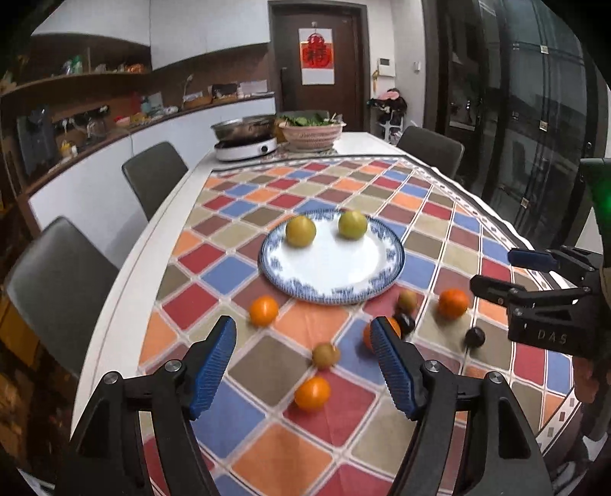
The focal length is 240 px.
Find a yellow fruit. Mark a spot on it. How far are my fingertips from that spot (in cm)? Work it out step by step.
Where the fingertips would meet: at (302, 320), depth ≈ 13.1 cm
Yellow fruit: at (300, 231), depth ≈ 35.3 cm
Forward = object depth - fingertip depth = 35.3 - 13.1 = 22.2 cm
Right of the fingertips ≈ -0.4 cm
Down from the fingertips ≈ -7.7 cm
Total distance = √(forward² + right² + down²) = √(22.2² + (-0.4)² + (-7.7)²) = 23.5 cm
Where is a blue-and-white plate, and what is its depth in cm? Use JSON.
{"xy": [334, 271], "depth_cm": 32.9}
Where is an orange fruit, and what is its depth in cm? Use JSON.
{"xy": [312, 393], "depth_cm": 18.0}
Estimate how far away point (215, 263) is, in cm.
36.0
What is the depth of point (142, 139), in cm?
107.8
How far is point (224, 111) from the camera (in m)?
1.586
